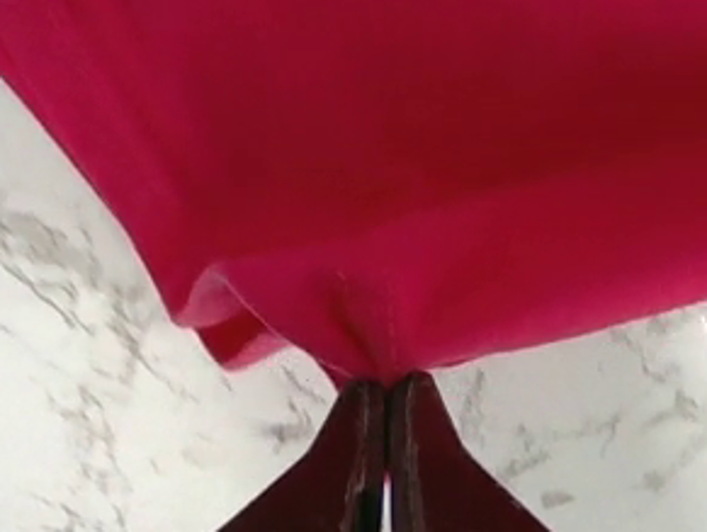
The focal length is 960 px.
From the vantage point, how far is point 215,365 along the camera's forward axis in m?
0.249

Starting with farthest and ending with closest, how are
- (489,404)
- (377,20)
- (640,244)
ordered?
(489,404) > (640,244) > (377,20)

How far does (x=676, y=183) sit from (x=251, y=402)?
12.3cm

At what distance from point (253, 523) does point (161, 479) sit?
0.615 ft

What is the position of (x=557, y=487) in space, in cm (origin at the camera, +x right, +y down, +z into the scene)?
(6.2, 6.7, 28.6)

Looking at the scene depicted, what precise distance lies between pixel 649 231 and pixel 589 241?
1.5 cm

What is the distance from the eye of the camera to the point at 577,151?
232 mm

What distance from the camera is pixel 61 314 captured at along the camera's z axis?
235 mm

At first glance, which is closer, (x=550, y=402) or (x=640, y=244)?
(x=640, y=244)

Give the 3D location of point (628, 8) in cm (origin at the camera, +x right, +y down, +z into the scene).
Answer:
(6.3, -5.9, 21.6)

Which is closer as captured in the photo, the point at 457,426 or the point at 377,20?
the point at 377,20

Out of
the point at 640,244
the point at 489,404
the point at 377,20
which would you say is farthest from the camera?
the point at 489,404

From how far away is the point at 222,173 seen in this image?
221mm

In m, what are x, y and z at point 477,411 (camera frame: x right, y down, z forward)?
(0.035, 0.041, 0.267)

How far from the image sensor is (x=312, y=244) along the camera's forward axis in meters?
0.222

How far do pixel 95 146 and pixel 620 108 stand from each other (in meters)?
0.122

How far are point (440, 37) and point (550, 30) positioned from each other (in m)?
0.026

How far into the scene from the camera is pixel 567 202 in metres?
0.235

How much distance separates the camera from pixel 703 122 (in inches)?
9.08

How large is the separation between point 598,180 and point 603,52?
32 millimetres

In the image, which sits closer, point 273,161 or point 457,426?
point 273,161

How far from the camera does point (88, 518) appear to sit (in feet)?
0.884

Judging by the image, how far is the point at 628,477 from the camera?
0.288 metres
